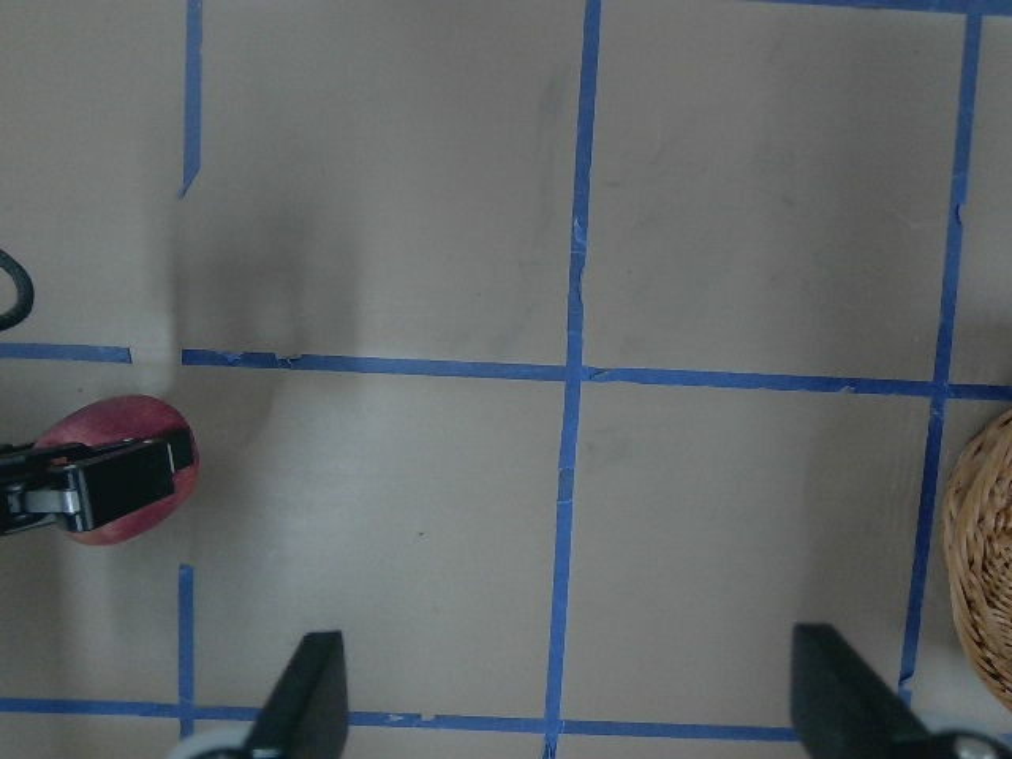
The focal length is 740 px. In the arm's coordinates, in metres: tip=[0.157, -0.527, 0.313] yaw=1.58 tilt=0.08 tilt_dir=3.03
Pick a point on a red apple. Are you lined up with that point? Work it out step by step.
Red apple: at (120, 418)
Spot straight below the gripper: (525, 452)
Offset right in the picture ≈ -0.228 m
Offset up in the picture ≈ 0.034 m
Picture right, in the arm's axes = (cos(yaw), sin(yaw)) = (cos(1.58), sin(1.58)) = (-0.009, 1.000)
Picture up, in the arm's axes = (-sin(yaw), cos(yaw)) = (-1.000, -0.009)
Move = offset right × picture right + offset up × picture up = -0.228 × (-0.009, 1.000) + 0.034 × (-1.000, -0.009) = (-0.032, -0.228) m
Target = tip + move = (0.157, -0.527) + (-0.032, -0.228) = (0.125, -0.755) m
Length of the move = √((-0.032)² + (-0.228)²) = 0.230 m
Lined up (within 0.02 m)? 0.230 ≥ 0.02, so no
